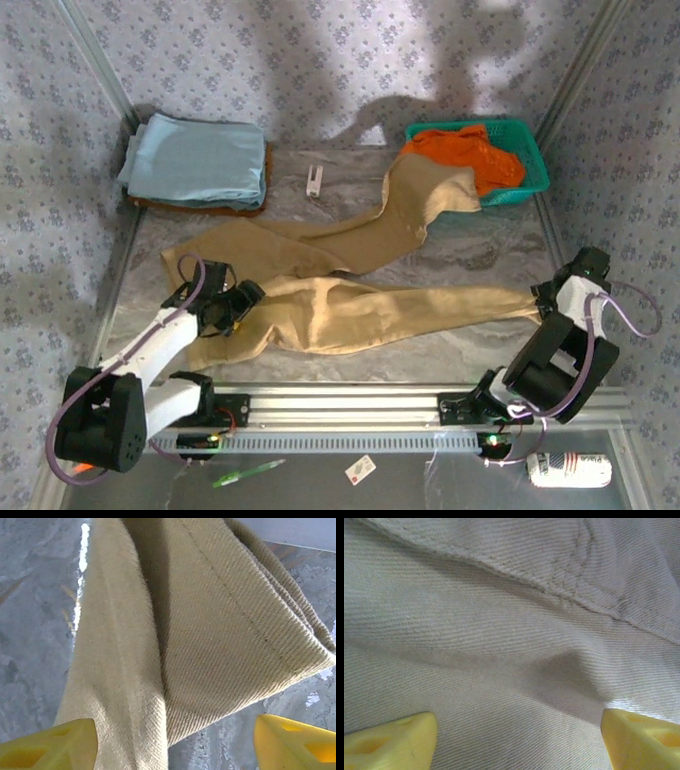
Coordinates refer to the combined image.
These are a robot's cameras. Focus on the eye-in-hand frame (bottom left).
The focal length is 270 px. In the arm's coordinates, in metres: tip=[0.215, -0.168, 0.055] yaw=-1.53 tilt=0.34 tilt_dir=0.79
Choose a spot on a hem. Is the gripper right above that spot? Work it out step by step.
Hem: at (258, 604)
Where the gripper would land: (184, 706)
Gap right in the image ≈ 0.027 m
Gap up in the image ≈ 0.043 m
Image right, in the arm's axes = (cos(yaw), sin(yaw)) = (cos(-1.53), sin(-1.53)) = (0.041, -0.999)
Image up, in the arm's axes = (-sin(yaw), cos(yaw)) = (0.999, 0.041)
Move = gap right * image right + gap up * image up = 0.027 * (0.041, -0.999) + 0.043 * (0.999, 0.041) = (0.044, -0.025) m
Target = tip + move = (0.215, -0.168) + (0.044, -0.025) = (0.259, -0.193) m
Distance to move = sqrt(0.044^2 + (-0.025)^2) = 0.051 m
Lined up (within 0.02 m)? 0.051 >= 0.02, so no
